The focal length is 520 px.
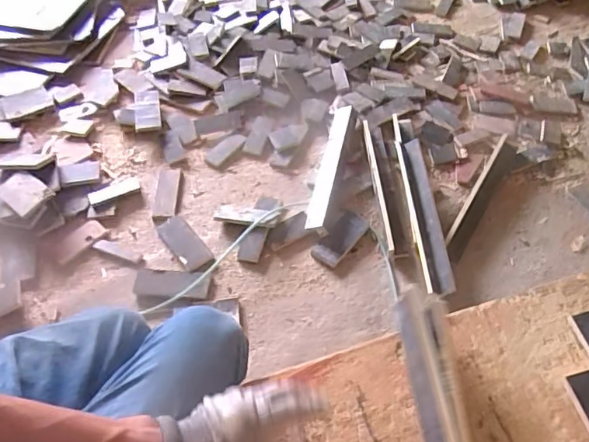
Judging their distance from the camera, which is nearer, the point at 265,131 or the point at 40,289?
the point at 40,289

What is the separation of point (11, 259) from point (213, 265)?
63.0 cm

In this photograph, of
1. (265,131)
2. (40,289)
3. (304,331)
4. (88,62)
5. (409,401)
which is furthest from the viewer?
(88,62)

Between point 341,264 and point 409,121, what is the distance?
0.650m

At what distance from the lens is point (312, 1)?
2.458 m

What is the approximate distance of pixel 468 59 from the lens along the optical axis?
208.8cm

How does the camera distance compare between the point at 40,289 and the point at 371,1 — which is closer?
the point at 40,289

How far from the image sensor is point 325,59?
6.821 feet

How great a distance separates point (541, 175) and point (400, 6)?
1.093m

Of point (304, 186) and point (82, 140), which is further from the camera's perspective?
point (82, 140)

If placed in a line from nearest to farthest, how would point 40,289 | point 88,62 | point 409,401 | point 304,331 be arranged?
point 409,401 < point 304,331 < point 40,289 < point 88,62

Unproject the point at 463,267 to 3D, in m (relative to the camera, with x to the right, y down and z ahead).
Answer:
(0.482, 0.132, 1.451)

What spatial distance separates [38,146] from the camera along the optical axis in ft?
6.173

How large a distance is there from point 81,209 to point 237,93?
2.262ft

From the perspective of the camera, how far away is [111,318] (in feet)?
2.437

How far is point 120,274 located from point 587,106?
174.3 centimetres

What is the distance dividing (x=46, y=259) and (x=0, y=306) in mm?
194

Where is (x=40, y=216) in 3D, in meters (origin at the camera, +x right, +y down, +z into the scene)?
(-0.787, -0.015, 1.699)

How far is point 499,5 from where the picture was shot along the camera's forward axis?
2.333 meters

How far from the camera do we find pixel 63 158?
73.73 inches

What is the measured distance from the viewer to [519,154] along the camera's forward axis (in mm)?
1744

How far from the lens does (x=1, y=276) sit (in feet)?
5.174

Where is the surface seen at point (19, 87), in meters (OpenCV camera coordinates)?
(-1.055, -0.517, 2.109)
